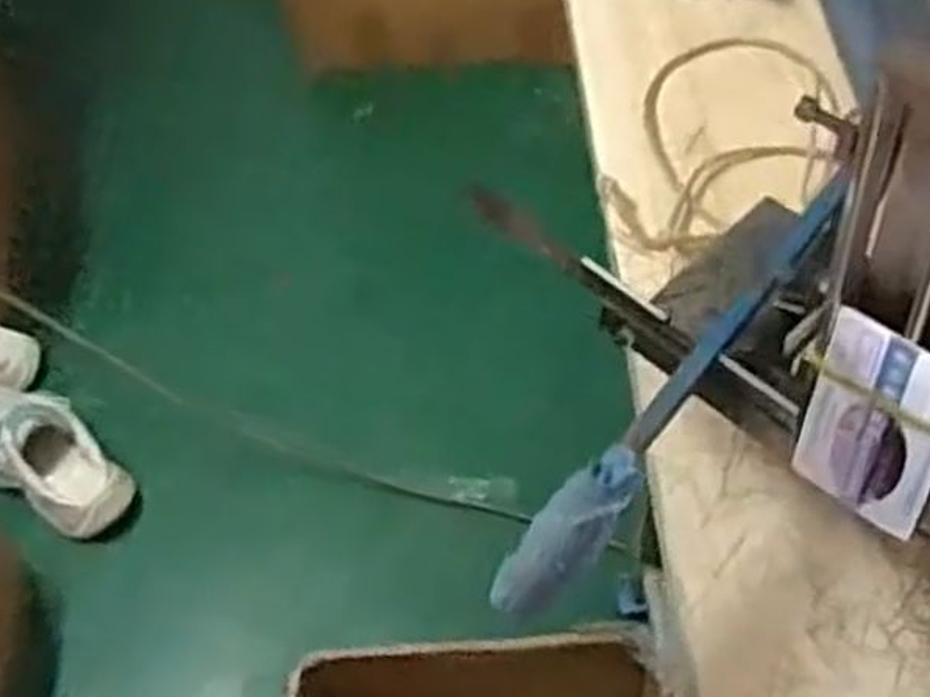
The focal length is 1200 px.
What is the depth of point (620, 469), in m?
0.510
